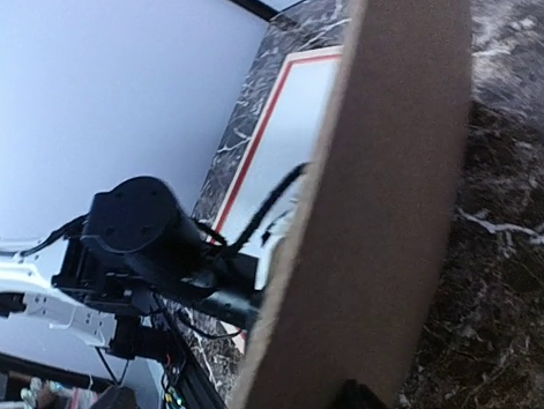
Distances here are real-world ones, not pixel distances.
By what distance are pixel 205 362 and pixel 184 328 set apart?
119mm

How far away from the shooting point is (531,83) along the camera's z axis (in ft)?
0.934

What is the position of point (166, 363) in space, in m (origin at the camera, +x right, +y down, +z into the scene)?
(-0.189, 0.293, 0.670)

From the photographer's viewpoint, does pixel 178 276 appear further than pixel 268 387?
Yes

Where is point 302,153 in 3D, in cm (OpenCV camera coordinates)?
(4.3, -7.3, 56.4)

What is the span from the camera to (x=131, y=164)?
2.713 ft

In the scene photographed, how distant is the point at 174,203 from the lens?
238 mm

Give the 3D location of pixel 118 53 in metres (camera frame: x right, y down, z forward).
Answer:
(-0.328, -0.329, 0.771)

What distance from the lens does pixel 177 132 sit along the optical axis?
863 millimetres

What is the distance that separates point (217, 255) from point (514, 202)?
0.775ft

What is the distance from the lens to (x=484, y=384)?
24.4 centimetres

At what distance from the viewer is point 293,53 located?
0.691m

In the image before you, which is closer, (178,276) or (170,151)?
(178,276)

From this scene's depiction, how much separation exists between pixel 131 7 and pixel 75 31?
135mm

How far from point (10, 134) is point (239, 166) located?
1.605 ft

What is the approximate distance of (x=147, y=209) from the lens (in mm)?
239

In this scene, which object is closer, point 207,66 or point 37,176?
point 37,176

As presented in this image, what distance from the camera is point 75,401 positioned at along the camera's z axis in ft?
3.601

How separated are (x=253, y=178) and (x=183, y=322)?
0.294m

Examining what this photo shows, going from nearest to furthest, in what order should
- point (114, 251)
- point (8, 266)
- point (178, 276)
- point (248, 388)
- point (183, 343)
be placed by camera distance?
point (248, 388) < point (114, 251) < point (178, 276) < point (8, 266) < point (183, 343)

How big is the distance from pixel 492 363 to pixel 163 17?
0.873 meters

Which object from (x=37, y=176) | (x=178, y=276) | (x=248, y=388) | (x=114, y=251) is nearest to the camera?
(x=248, y=388)

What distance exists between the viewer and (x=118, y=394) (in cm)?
8.1
